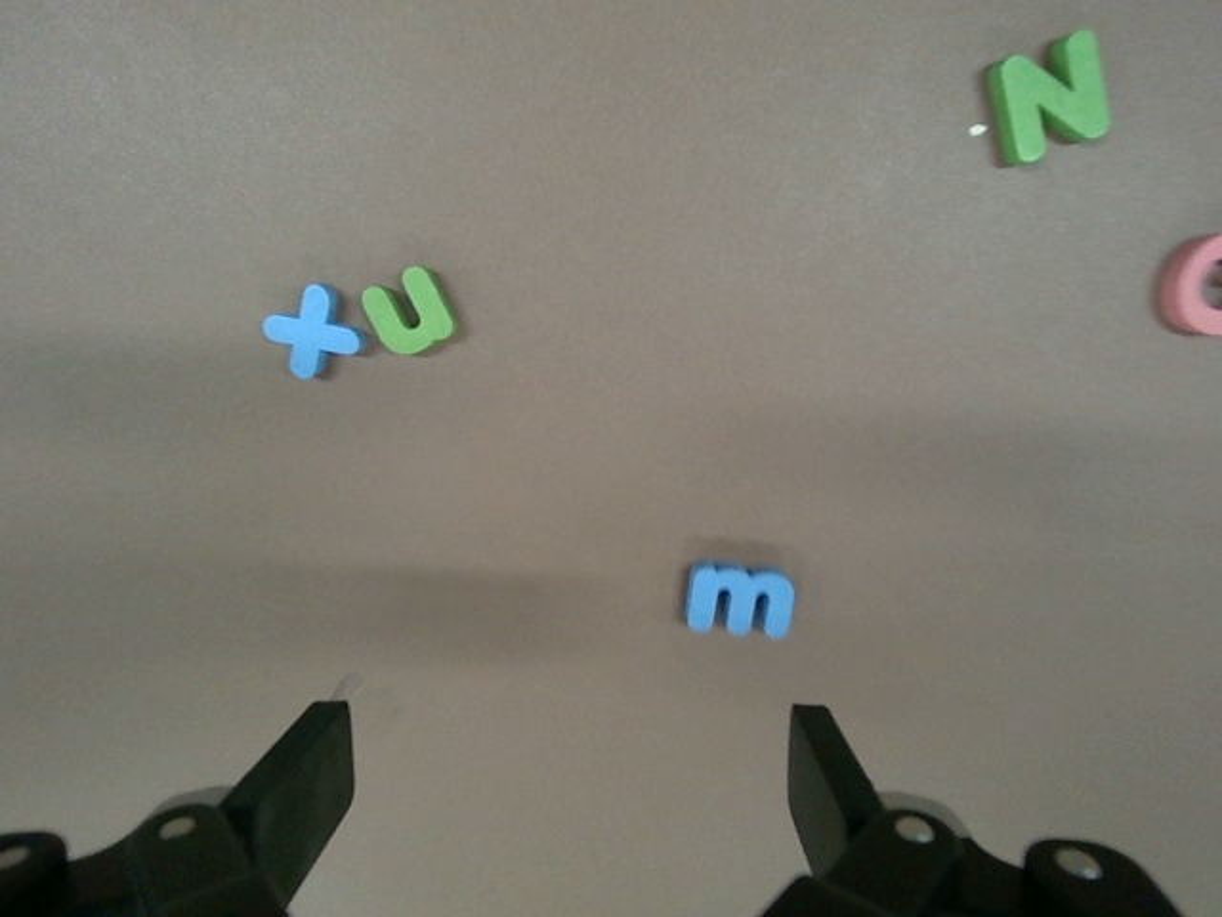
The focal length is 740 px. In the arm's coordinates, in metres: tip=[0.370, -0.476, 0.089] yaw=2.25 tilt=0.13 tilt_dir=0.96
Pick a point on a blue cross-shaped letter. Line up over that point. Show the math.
Blue cross-shaped letter: pixel (312, 335)
Where the gripper would land: (577, 584)
Error right in the image ≈ -0.080 m
Error up in the image ≈ 0.089 m
Image right, in the arm's axes = (cos(yaw), sin(yaw)) = (cos(2.25), sin(2.25)) = (-0.628, 0.778)
Image up, in the arm's axes = (-sin(yaw), cos(yaw)) = (-0.778, -0.628)
Move = error right · image right + error up · image up = -0.080 · (-0.628, 0.778) + 0.089 · (-0.778, -0.628) = (-0.019, -0.118) m
New position = tip + move = (0.370, -0.476) + (-0.019, -0.118) = (0.351, -0.594) m
Length of the move = √((-0.019)² + (-0.118)²) = 0.120 m
Lined up to begin with (within 0.02 m)? 0.120 ≥ 0.02, so no
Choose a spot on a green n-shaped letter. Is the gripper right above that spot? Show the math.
Green n-shaped letter: pixel (1062, 100)
Where the gripper would land: (577, 584)
Error right in the image ≈ 0.153 m
Error up in the image ≈ 0.154 m
Image right, in the arm's axes = (cos(yaw), sin(yaw)) = (cos(2.25), sin(2.25)) = (-0.628, 0.778)
Image up, in the arm's axes = (-sin(yaw), cos(yaw)) = (-0.778, -0.628)
Move = error right · image right + error up · image up = 0.153 · (-0.628, 0.778) + 0.154 · (-0.778, -0.628) = (-0.216, 0.022) m
New position = tip + move = (0.370, -0.476) + (-0.216, 0.022) = (0.154, -0.454) m
Length of the move = √((-0.216)² + 0.022²) = 0.217 m
Lined up (within 0.02 m)? 0.217 ≥ 0.02, so no
